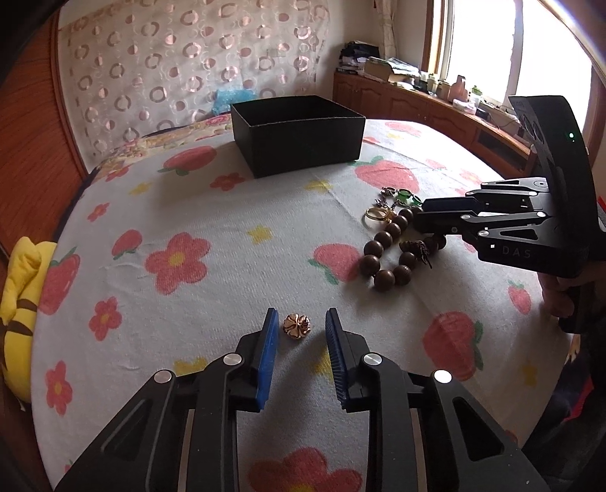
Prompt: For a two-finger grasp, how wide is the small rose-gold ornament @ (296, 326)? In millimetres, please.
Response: about 15 millimetres

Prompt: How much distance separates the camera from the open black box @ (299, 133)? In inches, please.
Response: about 7.9 inches

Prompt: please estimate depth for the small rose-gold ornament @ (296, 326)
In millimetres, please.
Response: about 124 millimetres

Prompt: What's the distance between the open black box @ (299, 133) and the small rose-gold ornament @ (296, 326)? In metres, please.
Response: about 0.176 metres

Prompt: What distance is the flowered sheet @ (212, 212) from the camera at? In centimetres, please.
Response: about 19.0 centimetres

